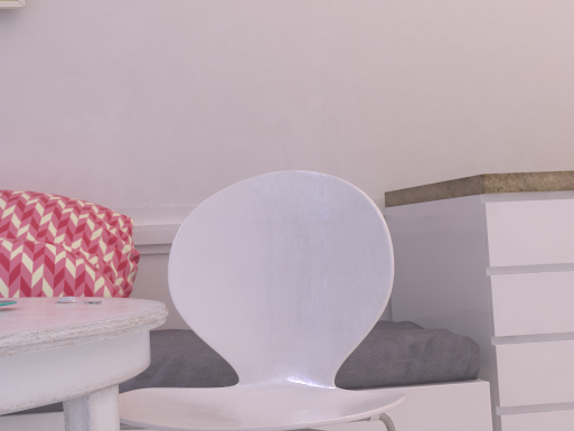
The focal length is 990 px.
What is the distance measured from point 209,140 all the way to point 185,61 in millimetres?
243

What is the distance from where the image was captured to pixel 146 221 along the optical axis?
2801 mm

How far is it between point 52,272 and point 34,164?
570mm

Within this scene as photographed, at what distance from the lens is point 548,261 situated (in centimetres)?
234

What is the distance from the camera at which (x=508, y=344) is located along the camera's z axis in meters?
2.31

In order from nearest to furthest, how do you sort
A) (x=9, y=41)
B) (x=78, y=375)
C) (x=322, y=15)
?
(x=78, y=375) → (x=9, y=41) → (x=322, y=15)

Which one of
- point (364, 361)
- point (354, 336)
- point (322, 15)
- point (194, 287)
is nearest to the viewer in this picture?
point (354, 336)

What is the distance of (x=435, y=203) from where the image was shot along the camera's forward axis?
258 centimetres

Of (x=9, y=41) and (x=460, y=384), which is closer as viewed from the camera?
(x=460, y=384)

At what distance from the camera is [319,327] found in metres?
1.84

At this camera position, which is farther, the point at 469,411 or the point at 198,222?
the point at 469,411

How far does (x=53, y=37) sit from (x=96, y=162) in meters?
0.38

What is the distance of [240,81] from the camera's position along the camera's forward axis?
9.50ft

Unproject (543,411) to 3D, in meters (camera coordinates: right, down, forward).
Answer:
(0.57, 0.44, 2.33)

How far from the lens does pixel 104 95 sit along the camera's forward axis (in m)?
2.79

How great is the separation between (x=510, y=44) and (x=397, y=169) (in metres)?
0.54

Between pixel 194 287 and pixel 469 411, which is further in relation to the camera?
pixel 469 411

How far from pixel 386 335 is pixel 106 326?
1224mm

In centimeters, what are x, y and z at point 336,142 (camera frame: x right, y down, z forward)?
(14, -22, 296)

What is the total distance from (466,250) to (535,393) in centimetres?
36

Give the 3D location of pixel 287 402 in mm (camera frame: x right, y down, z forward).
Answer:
(-2, 329, 1782)

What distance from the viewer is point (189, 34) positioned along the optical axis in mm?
2864

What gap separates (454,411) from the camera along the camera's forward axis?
7.27 feet
